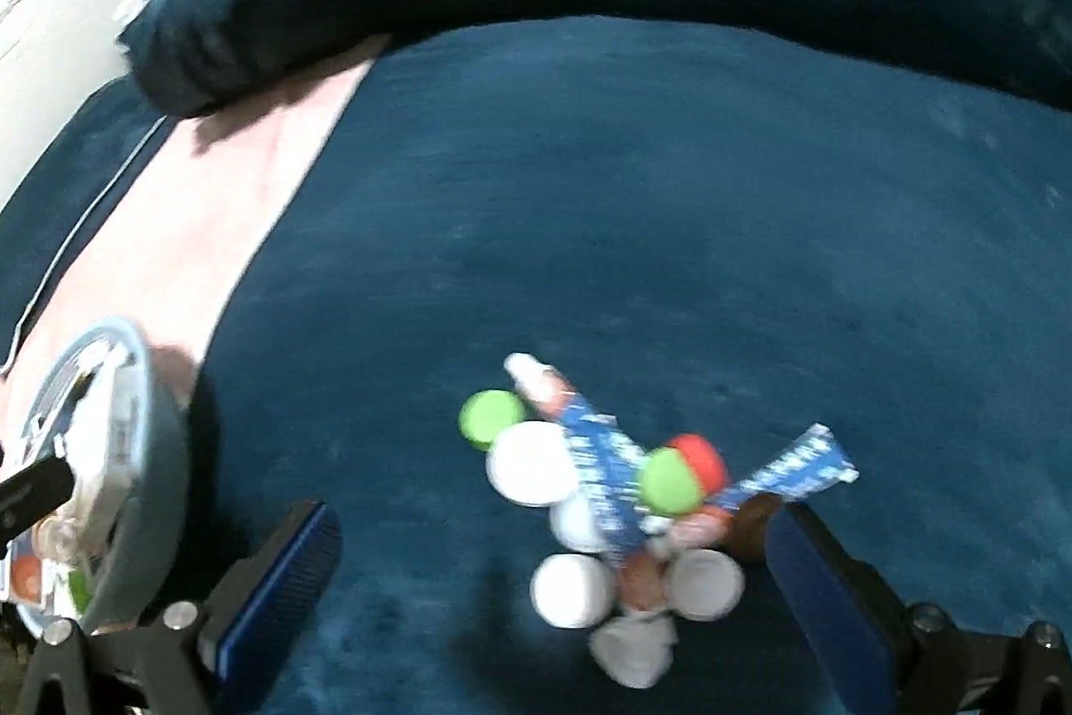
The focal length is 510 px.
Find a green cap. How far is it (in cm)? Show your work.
Location: (487, 412)
Edge pixels: (463, 435), (515, 394)
Size in the image = √((515 − 463)² + (435 − 394)²) = 66 px
True size ≈ 3.3 cm
Distance from the camera = focal length × true size ÷ size in the image = 510 × 3.3 ÷ 66 = 25.5 cm
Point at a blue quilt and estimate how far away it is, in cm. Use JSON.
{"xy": [745, 232], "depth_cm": 27.1}
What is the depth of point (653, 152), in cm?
31.6
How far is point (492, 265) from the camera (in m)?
0.307
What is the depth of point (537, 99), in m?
0.374
